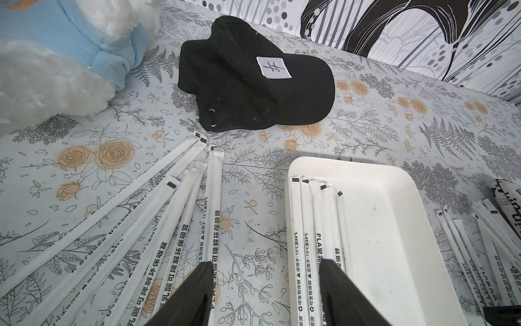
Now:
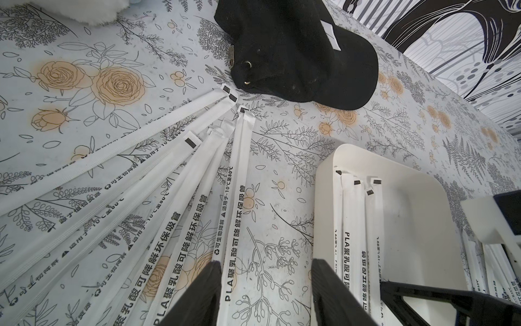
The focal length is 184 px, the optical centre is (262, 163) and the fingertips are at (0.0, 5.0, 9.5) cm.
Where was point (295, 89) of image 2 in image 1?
[256, 120]
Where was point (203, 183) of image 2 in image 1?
[184, 215]
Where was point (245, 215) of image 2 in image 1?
[222, 234]
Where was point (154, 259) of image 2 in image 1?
[149, 282]
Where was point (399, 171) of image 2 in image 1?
[361, 169]
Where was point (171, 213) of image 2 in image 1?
[160, 243]
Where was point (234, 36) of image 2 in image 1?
[195, 94]
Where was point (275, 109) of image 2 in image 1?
[242, 139]
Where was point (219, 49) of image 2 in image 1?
[190, 104]
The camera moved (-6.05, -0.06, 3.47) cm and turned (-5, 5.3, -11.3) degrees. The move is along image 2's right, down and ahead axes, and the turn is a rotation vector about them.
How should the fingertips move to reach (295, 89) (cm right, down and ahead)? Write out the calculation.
Match in image 1: (256, 120)
Lens distortion: small
Corrected for the turn = (256, 120) rotated by (5, -5.3, 11.3) degrees = (249, 100)
Shift in x = 249 - 295 = -46 px
Pixels from centre = 249 - 262 = -13 px
Depth = (focal length * move right - pixels from centre * move ahead) / shift = (184 * (-6.05) - (-13) * 3.47) / (-46) = (-1113.2 - (-45.11)) / (-46) = -1068.09 / (-46) = 23.2 cm
Right of the camera: about 4.1 cm
Down from the camera: about -8.8 cm
From the fingertips = (right, down, depth) - fingertips = (4.1, -8.8, 23.2) - (0.0, 5.0, 9.5) = (4.1, -13.8, 13.7) cm
Between the fingers? no
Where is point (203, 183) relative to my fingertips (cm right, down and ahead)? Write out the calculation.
Match in image 1: (184, 215)
Lens distortion: small
Corrected for the turn = (184, 215) rotated by (5, -5.3, 11.3) degrees = (157, 182)
Shift in x = 157 - 203 = -46 px
Pixels from centre = 157 - 262 = -105 px
Depth = (focal length * move right - pixels from centre * move ahead) / shift = (184 * (-6.05) - (-105) * 3.47) / (-46) = (-1113.2 - (-364.35)) / (-46) = -748.85 / (-46) = 16.3 cm
Right of the camera: about -5.2 cm
Down from the camera: about 1.6 cm
From the fingertips = (right, down, depth) - fingertips = (-5.2, 1.6, 16.3) - (0.0, 5.0, 9.5) = (-5.2, -3.4, 6.8) cm
Between the fingers? no
